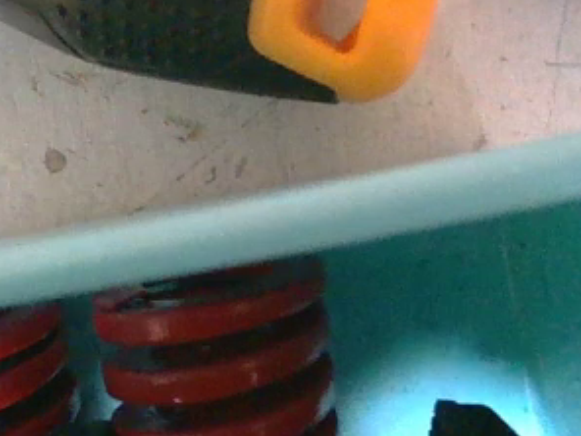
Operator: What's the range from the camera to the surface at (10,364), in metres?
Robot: 0.09 m
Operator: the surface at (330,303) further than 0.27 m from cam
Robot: Nope
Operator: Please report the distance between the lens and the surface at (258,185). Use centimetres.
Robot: 11 cm
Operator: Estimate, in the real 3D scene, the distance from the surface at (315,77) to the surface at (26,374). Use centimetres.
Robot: 5 cm
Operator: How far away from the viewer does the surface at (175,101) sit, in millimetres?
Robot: 113 mm
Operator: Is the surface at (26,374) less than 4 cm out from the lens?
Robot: Nope
